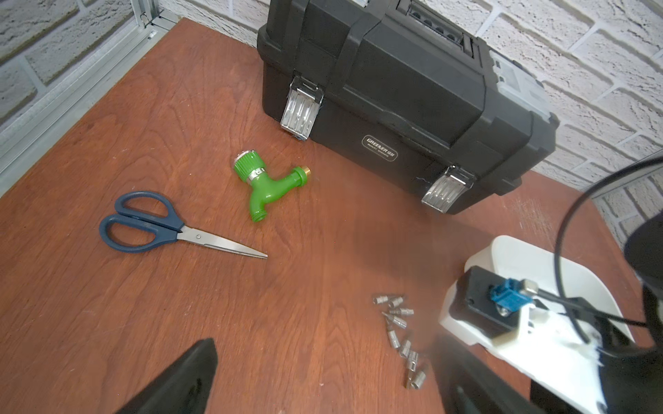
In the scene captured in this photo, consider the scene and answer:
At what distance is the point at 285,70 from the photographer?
1.018ft

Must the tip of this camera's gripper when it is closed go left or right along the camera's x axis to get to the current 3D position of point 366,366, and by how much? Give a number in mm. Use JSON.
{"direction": "right", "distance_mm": 45}

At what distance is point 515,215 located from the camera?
505 mm

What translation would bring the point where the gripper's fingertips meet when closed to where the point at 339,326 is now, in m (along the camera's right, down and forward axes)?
(0.015, 0.076, 0.182)

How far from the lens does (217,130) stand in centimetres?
34.5

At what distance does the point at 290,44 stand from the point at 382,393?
1.306ft

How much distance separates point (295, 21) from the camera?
267 millimetres

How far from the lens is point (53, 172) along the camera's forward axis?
0.824ft

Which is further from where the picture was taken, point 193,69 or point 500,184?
point 193,69

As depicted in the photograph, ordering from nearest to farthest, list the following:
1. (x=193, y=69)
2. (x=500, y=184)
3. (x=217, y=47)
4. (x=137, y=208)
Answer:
(x=137, y=208) → (x=500, y=184) → (x=193, y=69) → (x=217, y=47)

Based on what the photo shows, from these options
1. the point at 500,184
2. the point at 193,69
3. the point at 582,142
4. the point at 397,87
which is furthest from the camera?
the point at 582,142

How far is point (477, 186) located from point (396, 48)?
22.3 cm

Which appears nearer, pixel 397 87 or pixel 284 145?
pixel 397 87

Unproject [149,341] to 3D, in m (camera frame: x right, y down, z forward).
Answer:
(-0.164, 0.110, 0.214)

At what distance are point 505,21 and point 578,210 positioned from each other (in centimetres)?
49.2

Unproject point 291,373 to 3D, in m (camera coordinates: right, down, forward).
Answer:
(-0.036, 0.155, 0.240)

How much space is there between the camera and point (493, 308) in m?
0.194

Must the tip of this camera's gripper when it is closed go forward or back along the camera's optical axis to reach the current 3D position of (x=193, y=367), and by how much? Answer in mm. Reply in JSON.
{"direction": "back", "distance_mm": 17}

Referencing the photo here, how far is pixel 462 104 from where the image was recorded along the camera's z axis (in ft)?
0.932

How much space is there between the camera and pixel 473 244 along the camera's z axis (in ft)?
1.373

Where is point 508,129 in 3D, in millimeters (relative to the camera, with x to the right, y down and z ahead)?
(227, -98, 290)

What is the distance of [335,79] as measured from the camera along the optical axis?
0.979ft

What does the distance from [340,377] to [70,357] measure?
24.3cm

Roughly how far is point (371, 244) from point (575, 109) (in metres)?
0.598

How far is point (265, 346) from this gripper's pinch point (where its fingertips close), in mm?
180

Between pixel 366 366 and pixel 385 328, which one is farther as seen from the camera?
pixel 385 328

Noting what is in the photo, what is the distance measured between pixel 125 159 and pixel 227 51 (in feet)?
0.897
